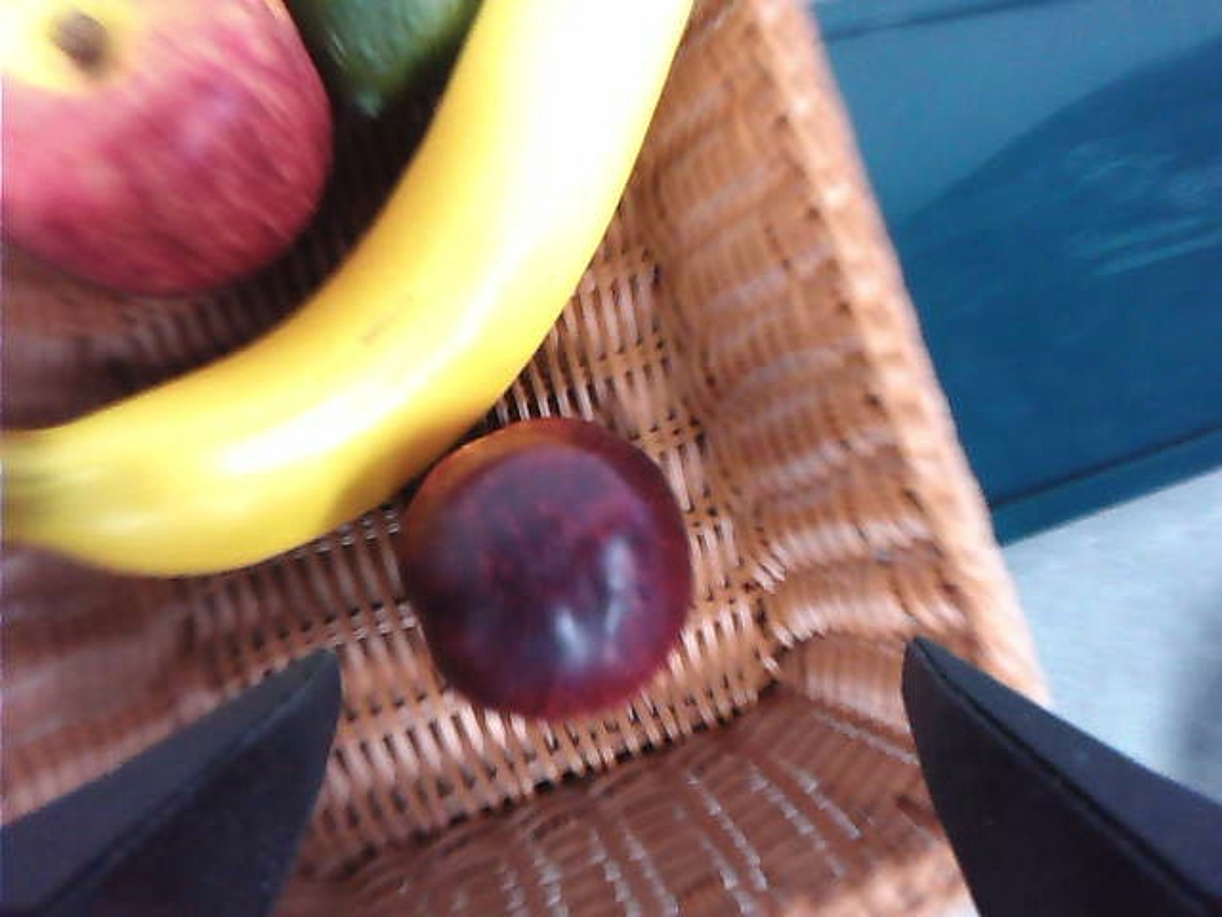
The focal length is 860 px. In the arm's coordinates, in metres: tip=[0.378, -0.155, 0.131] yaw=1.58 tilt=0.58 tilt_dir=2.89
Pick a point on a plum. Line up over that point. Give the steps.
Plum: at (548, 566)
Going straight down, the gripper lands at: (600, 662)
Gap right in the image ~ -0.010 m
Gap up in the image ~ 0.016 m
Image right, in the arm's axes = (cos(yaw), sin(yaw)) = (cos(1.58), sin(1.58)) = (-0.009, 1.000)
Image up, in the arm's axes = (-sin(yaw), cos(yaw)) = (-1.000, -0.009)
Move = gap right * image right + gap up * image up = -0.010 * (-0.009, 1.000) + 0.016 * (-1.000, -0.009) = (-0.016, -0.010) m
Target = tip + move = (0.378, -0.155) + (-0.016, -0.010) = (0.362, -0.165) m
Length of the move = sqrt((-0.016)**2 + (-0.010)**2) = 0.019 m
Lined up before moving (within 0.02 m)? 0.019 < 0.02, so yes
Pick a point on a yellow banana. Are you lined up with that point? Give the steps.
Yellow banana: at (365, 365)
Going straight down, the gripper lands at: (600, 662)
Gap right in the image ~ -0.044 m
Gap up in the image ~ 0.056 m
Image right, in the arm's axes = (cos(yaw), sin(yaw)) = (cos(1.58), sin(1.58)) = (-0.009, 1.000)
Image up, in the arm's axes = (-sin(yaw), cos(yaw)) = (-1.000, -0.009)
Move = gap right * image right + gap up * image up = -0.044 * (-0.009, 1.000) + 0.056 * (-1.000, -0.009) = (-0.056, -0.045) m
Target = tip + move = (0.378, -0.155) + (-0.056, -0.045) = (0.322, -0.200) m
Length of the move = sqrt((-0.056)**2 + (-0.045)**2) = 0.072 m
Lined up (within 0.02 m)? 0.072 >= 0.02, so no
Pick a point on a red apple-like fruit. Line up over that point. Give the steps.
Red apple-like fruit: at (163, 144)
Going straight down, the gripper lands at: (600, 662)
Gap right in the image ~ -0.076 m
Gap up in the image ~ 0.088 m
Image right, in the arm's axes = (cos(yaw), sin(yaw)) = (cos(1.58), sin(1.58)) = (-0.009, 1.000)
Image up, in the arm's axes = (-sin(yaw), cos(yaw)) = (-1.000, -0.009)
Move = gap right * image right + gap up * image up = -0.076 * (-0.009, 1.000) + 0.088 * (-1.000, -0.009) = (-0.087, -0.077) m
Target = tip + move = (0.378, -0.155) + (-0.087, -0.077) = (0.291, -0.232) m
Length of the move = sqrt((-0.087)**2 + (-0.077)**2) = 0.116 m
Lined up before moving (within 0.02 m)? 0.116 >= 0.02, so no
